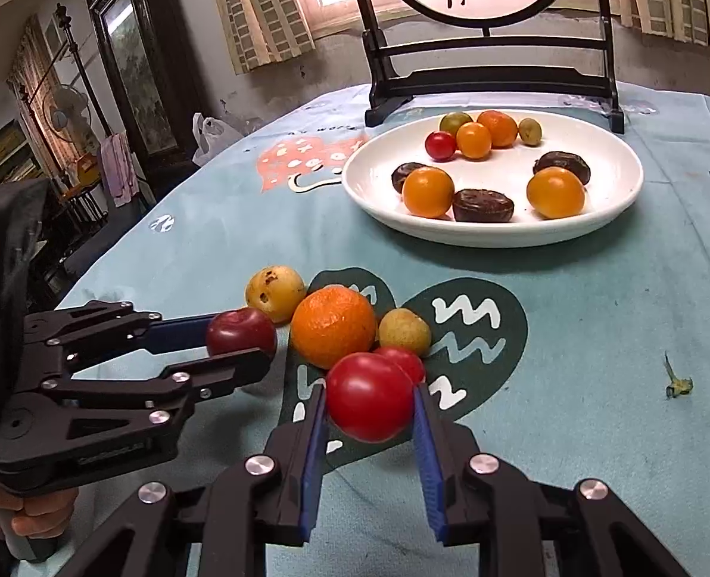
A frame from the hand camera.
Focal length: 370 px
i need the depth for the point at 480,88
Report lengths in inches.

17.7 inches.

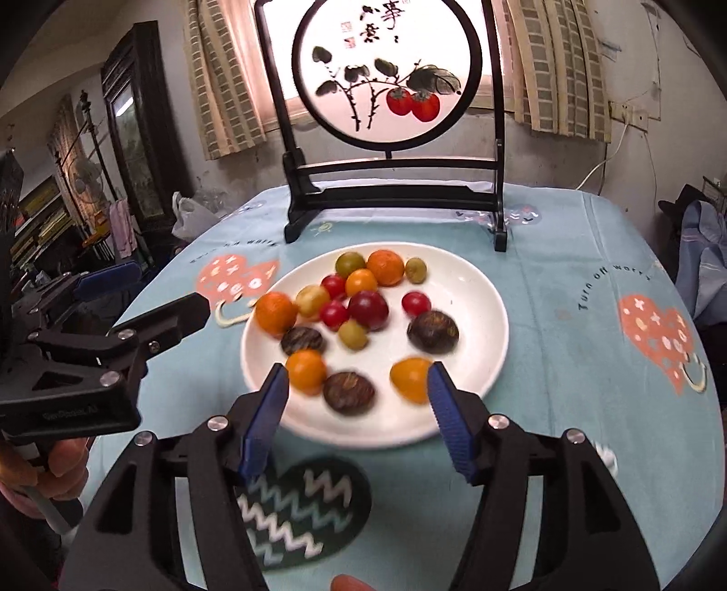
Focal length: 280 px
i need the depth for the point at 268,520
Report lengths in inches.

6.2 inches.

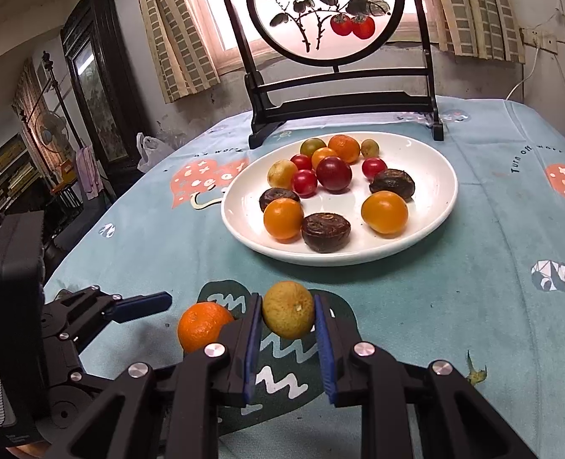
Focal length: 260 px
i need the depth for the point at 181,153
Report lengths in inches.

22.5 inches.

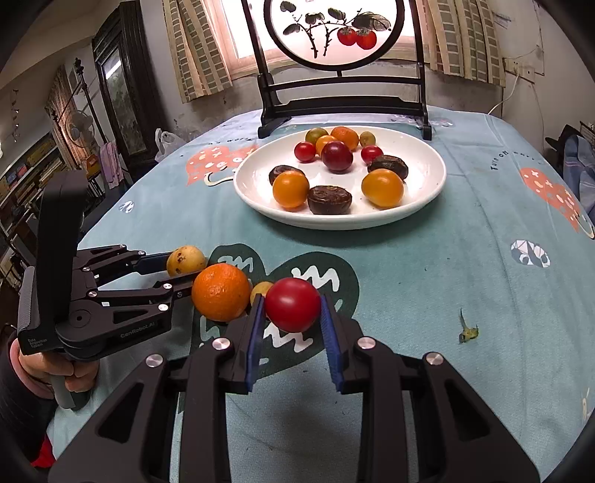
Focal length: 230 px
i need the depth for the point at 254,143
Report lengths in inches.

16.4 inches.

